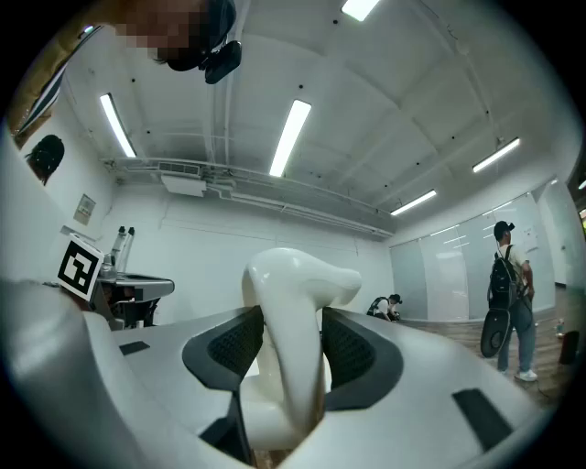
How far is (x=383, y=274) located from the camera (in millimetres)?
4006

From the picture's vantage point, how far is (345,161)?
9.084 feet

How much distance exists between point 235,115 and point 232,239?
226.5cm

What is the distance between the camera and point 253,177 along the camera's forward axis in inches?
103.89

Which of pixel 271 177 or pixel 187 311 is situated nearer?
pixel 187 311

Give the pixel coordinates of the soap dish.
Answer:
(290, 275)

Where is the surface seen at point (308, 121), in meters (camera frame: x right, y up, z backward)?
(0.252, 2.039, -1.980)

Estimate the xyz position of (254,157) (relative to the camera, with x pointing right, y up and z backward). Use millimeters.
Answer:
(-820, 1679, -2563)

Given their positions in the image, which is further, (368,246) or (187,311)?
(368,246)

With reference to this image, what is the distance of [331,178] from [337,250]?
6.269 ft

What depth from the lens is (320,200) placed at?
11.903 ft

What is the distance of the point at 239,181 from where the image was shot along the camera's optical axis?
2.83m

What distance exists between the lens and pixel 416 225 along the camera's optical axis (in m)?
3.34

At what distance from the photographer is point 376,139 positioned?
201.5 cm

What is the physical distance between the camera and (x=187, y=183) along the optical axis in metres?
2.10

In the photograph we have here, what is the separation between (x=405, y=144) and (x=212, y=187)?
3.98m

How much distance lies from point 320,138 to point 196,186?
2548 mm

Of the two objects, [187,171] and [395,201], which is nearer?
[187,171]
